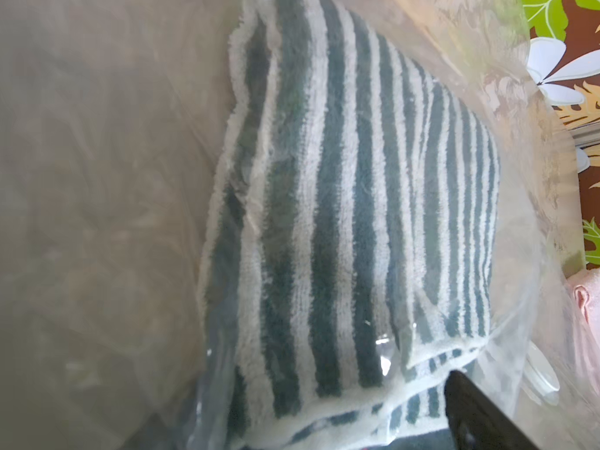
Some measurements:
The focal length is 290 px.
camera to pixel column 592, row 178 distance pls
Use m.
0.564m

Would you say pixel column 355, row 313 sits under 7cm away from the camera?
nope

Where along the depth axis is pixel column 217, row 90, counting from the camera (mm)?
124mm

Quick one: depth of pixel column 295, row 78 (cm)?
10.1cm

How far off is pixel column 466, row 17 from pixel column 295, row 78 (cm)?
28.7cm

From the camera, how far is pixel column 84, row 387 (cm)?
9.5cm

